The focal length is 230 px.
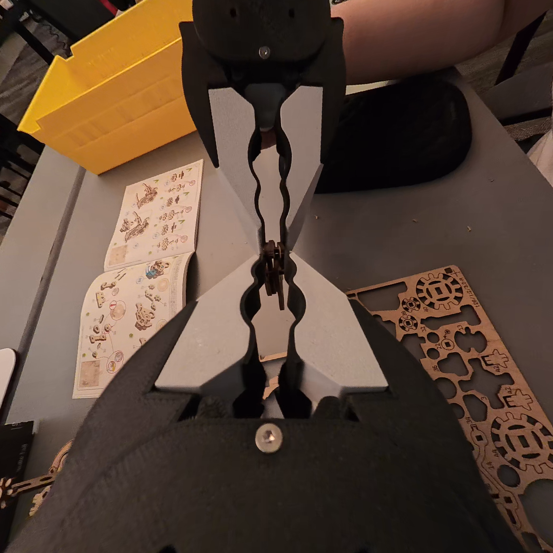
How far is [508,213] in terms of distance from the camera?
0.613 ft

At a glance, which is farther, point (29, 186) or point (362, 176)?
point (29, 186)

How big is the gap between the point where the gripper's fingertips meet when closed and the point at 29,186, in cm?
64.6

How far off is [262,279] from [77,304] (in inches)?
12.27

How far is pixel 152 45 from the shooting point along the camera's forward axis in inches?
16.21

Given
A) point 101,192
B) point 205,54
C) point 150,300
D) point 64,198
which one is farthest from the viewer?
point 64,198

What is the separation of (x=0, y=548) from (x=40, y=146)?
8.680ft

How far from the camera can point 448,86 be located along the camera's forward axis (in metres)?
0.23

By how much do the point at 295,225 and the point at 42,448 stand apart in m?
0.34

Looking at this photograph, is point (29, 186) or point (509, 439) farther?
point (29, 186)

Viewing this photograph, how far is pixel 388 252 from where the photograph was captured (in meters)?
0.20

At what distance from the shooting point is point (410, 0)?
0.20 metres

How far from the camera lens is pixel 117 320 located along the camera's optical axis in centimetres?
25.7

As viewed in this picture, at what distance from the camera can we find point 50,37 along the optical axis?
123.39 inches

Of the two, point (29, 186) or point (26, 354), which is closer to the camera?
point (26, 354)

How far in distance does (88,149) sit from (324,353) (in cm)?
48.3

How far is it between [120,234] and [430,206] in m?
0.38

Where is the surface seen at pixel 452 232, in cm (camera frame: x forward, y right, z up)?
(19.5, 14.8, 3.7)

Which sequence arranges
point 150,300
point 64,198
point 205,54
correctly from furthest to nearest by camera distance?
point 64,198, point 150,300, point 205,54

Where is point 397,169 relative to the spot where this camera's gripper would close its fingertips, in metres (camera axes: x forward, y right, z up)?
(0.061, 0.112, 0.084)

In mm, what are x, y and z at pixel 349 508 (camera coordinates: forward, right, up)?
(41, 13, -41)

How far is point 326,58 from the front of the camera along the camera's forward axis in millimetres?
131

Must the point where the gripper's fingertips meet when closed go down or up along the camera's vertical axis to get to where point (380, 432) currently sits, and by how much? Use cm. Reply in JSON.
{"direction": "down", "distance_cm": 5.1}

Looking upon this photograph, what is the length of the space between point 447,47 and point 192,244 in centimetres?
32.8

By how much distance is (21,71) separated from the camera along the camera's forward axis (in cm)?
389.6

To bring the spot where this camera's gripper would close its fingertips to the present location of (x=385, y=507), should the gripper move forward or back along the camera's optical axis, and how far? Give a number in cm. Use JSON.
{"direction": "back", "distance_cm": 11.2}

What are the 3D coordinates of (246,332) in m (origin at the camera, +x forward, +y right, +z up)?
(0.080, -0.010, -0.019)
